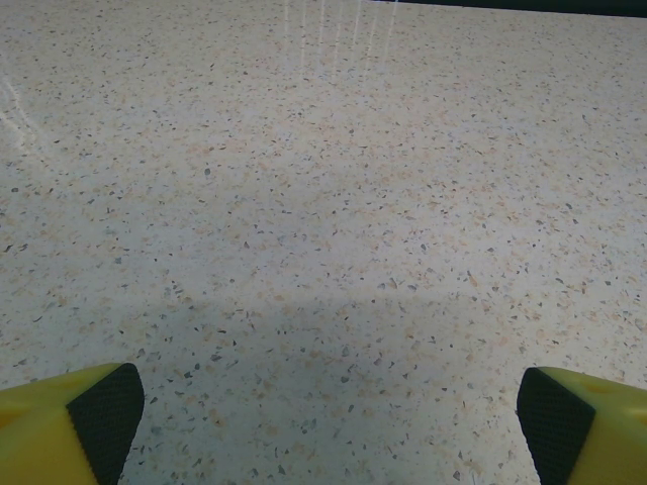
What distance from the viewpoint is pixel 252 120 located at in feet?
0.84

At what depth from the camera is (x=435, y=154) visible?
9.79 inches

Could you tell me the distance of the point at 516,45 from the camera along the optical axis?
34.6cm

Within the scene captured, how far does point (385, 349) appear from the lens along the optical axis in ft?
0.55

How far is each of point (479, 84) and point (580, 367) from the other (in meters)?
0.22

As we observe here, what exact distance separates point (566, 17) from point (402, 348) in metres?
0.41

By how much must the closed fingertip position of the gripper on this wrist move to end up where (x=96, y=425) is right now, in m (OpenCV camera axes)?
(-0.046, 0.002, -0.016)

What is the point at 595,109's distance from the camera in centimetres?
29.4

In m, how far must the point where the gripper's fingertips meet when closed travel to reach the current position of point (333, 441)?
0.07

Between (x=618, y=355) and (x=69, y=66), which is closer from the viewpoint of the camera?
(x=618, y=355)

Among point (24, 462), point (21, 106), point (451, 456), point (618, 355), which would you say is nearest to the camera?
point (24, 462)

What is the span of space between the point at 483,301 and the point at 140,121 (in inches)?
8.94

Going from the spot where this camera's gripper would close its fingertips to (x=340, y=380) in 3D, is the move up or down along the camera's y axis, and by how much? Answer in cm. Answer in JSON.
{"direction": "down", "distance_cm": 2.2}

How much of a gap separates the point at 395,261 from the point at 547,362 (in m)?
0.08

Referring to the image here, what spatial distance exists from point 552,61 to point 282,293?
0.32m

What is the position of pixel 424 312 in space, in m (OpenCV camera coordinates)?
(0.046, 0.033, 0.181)

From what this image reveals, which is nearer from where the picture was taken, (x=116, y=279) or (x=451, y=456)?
(x=451, y=456)

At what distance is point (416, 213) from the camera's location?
0.22 metres

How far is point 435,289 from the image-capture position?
0.619ft

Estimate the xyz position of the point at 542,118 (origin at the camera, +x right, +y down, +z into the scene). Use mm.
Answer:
(158, -89, 281)

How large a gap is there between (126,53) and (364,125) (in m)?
0.19

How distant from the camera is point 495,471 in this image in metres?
0.14

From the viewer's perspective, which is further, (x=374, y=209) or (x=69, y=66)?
(x=69, y=66)

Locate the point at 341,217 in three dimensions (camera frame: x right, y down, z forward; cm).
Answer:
(1.0, -1.3, 21.1)

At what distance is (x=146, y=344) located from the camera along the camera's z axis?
16.2 cm

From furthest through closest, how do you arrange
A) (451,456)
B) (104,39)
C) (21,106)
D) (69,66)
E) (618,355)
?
1. (104,39)
2. (69,66)
3. (21,106)
4. (618,355)
5. (451,456)

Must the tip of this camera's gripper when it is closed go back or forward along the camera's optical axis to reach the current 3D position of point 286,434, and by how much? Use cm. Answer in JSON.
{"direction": "forward", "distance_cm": 5.3}
